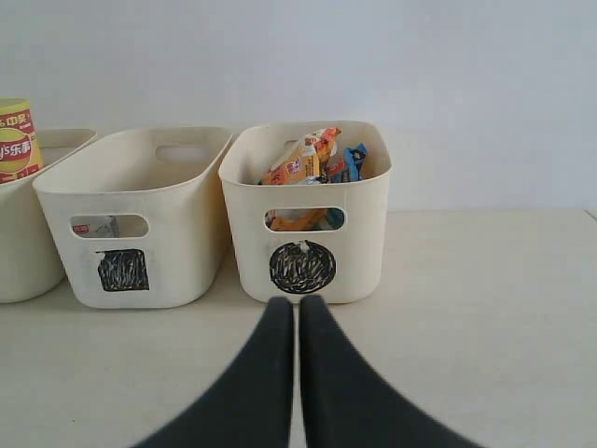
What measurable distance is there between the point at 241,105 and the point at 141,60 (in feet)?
0.47

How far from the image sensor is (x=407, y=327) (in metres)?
0.45

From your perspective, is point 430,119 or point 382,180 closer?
point 382,180

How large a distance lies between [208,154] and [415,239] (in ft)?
1.02

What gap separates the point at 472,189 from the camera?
0.66 meters

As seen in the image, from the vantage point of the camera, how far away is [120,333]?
465mm

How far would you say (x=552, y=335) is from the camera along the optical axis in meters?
0.43

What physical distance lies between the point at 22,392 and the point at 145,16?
450 millimetres

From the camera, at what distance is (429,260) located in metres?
0.56

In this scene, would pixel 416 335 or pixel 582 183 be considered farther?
pixel 582 183

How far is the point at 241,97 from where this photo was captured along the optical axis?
63.1 centimetres

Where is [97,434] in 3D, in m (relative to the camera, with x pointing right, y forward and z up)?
(-0.153, 0.356, -0.176)

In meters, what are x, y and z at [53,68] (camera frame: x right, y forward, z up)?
(-0.332, 0.634, 0.187)

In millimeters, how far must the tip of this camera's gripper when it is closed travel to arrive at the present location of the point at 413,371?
316

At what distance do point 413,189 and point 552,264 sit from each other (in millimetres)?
204

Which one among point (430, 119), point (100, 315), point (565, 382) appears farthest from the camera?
point (430, 119)

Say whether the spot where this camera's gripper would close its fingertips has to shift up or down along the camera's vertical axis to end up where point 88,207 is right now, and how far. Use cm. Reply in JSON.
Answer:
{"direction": "up", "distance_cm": 3.0}

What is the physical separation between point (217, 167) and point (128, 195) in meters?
0.10

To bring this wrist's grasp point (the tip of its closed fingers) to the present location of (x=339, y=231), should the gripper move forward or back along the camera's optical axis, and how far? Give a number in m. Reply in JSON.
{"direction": "forward", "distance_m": 0.325}

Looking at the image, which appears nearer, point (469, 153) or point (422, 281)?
point (422, 281)

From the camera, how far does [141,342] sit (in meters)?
0.45

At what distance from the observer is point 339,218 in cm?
46.4

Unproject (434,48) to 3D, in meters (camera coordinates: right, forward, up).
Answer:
(0.173, 0.584, 0.198)

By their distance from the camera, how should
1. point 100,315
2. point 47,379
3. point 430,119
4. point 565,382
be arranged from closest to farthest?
point 565,382, point 47,379, point 100,315, point 430,119

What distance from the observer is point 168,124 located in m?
0.66

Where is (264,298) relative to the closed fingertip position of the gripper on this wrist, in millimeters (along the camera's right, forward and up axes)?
(-34, 372, -67)

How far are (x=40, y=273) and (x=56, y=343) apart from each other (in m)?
0.10
